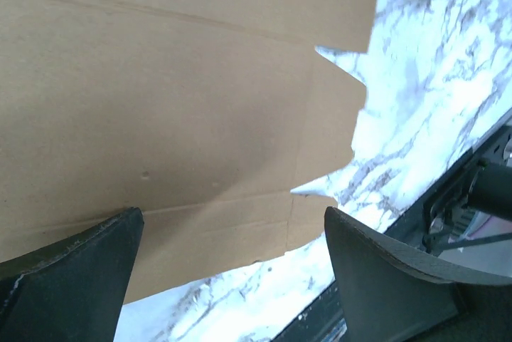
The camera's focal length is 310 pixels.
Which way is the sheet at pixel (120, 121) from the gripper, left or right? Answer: Left.
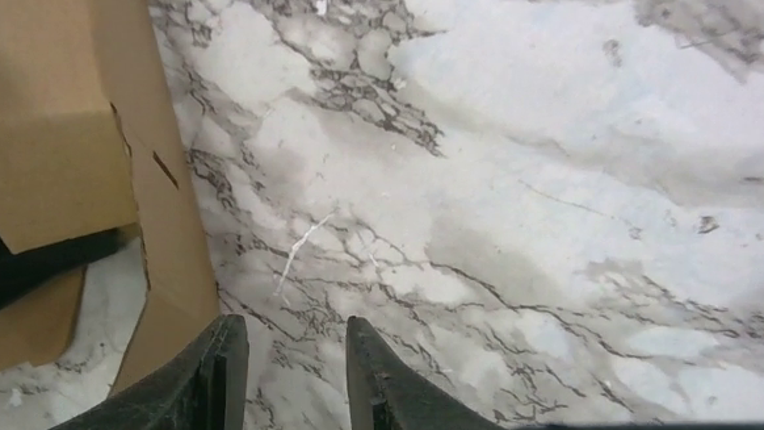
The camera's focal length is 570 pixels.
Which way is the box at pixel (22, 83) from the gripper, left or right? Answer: Left.
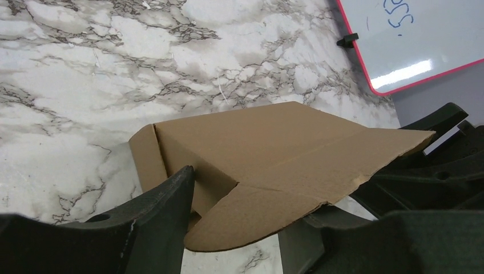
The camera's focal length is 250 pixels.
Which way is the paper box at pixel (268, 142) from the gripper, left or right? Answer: Right.
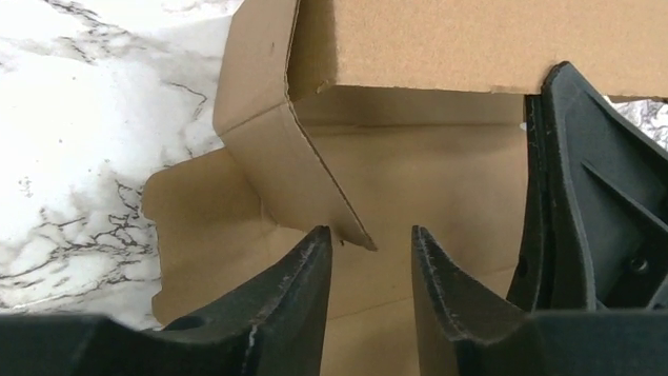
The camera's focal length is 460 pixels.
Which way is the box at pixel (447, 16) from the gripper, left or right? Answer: Right.
